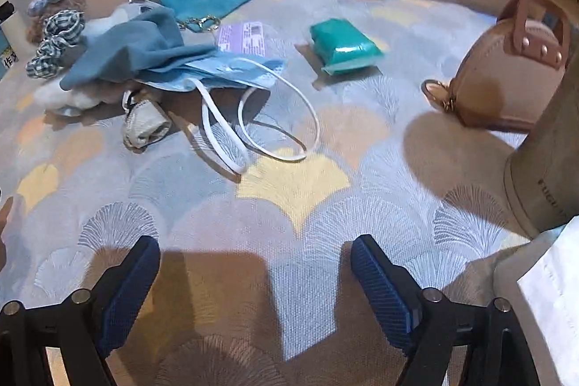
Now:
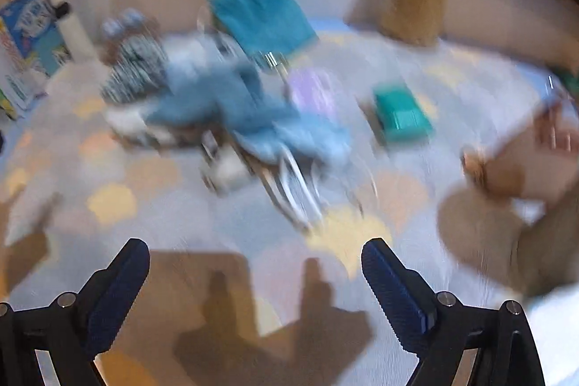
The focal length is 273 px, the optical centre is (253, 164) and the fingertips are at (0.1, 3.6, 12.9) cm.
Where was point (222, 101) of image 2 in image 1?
[132, 47]
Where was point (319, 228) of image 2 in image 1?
[251, 173]
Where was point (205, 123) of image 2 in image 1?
[122, 80]
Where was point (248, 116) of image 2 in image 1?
[159, 59]
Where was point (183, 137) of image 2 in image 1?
[103, 100]
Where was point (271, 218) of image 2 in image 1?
[194, 169]
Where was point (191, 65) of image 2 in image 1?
[111, 26]
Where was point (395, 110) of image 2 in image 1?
[335, 40]
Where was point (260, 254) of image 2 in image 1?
[182, 210]
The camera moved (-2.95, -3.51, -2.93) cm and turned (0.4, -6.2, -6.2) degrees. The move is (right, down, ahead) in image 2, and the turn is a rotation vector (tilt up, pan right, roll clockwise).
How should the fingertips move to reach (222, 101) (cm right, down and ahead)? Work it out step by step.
Same point in image 1: (132, 47)
Lens distortion: too large to triangulate
Depth by eye ≈ 17.4 cm
Right of the camera = (x - centre x) × depth / focal length = (222 - 253) × 17.4 / 273 = -2.0 cm
Down from the camera = (y - centre y) × depth / focal length = (101 - 164) × 17.4 / 273 = -4.0 cm
From the fingertips = (right, down, depth) - fingertips = (-2.0, -4.0, 17.4) - (0.1, 3.6, 12.9) = (-2.1, -7.6, 4.5) cm
Between the fingers? no
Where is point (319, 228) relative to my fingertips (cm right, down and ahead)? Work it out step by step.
Same point in image 1: (251, 173)
Lens distortion: small
Corrected for the turn = (251, 173) rotated by (-0.4, 6.2, 6.2) degrees = (280, 176)
Parallax in y = 176 - 228 = -52 px
Pixels from centre = 176 - 164 = 12 px
Depth = (focal length × move down - pixels from centre × move ahead) / parallax = (273 × (-3.51) - 12 × (-2.93)) / (-52) = (-958.23 - (-35.16)) / (-52) = -923.07 / (-52) = 17.8 cm
Right of the camera ≈ 4.5 cm
Down from the camera ≈ 4.4 cm
From the fingertips = (right, down, depth) - fingertips = (4.5, 4.4, 17.8) - (0.1, 3.6, 12.9) = (4.4, 0.8, 4.9) cm
Between the fingers? no
